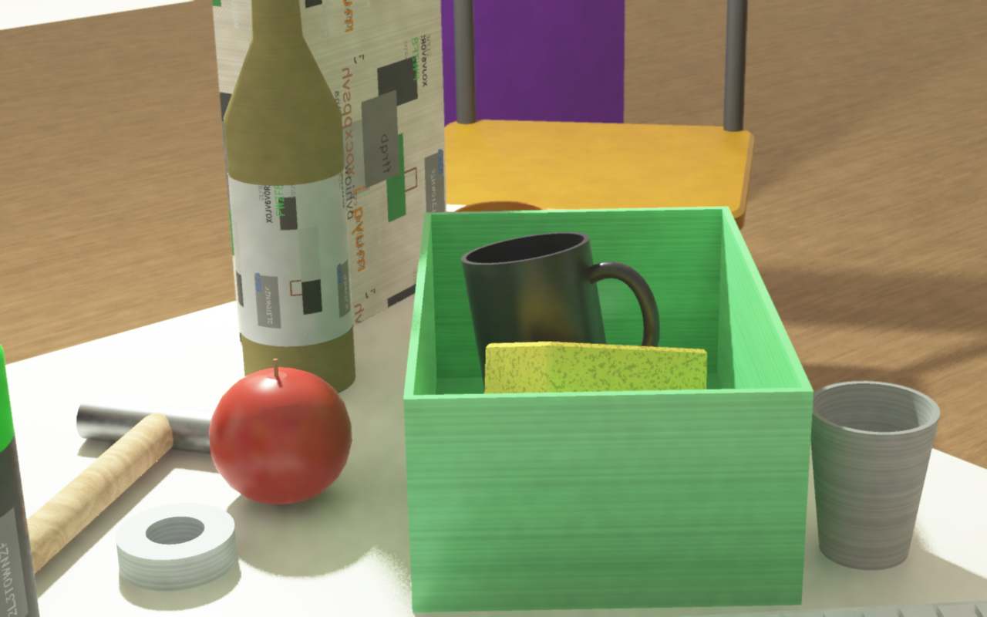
Kindly provide the distance between the hammer @ (116,466) and the cup @ (870,470). Roughly is fine. Tell me briefly.
Around 17 in, point to point.
How much distance separates the camera from the cup @ (870,470)? Roughly is fine. Tell me briefly.
About 33 in from the camera.
Could you work out the distance between pixel (292,372) and pixel (52,63)? Roughly is fine. Tell me briefly.
They're about 167 in apart.
The hammer @ (116,466) closer than 60 in to the lens? (Y/N)
Y
Report the depth value at pixel (864,392). Roughly is fine. Tell me briefly.
Its depth is about 35 in.
Straight-line distance, pixel (392,301) to pixel (648,406)? Roughly is fine. Tell me briefly.
Roughly 19 in.
What distance separates pixel (903,59) from the camera? Roughly is fine. Tell me briefly.
It's 188 in away.
